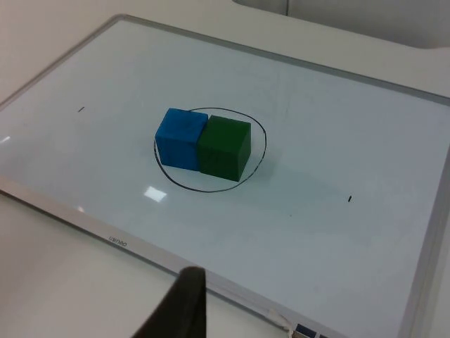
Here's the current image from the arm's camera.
Query: Grasp planning: width of the blue cube at column 180, row 129? No need to be exact. Don't use digits.
Result: Five centimetres.
Query: what's the real distance the blue cube at column 180, row 129 to the green cube at column 223, row 144
No need to be exact. Don't use digits.
Result: Five centimetres.
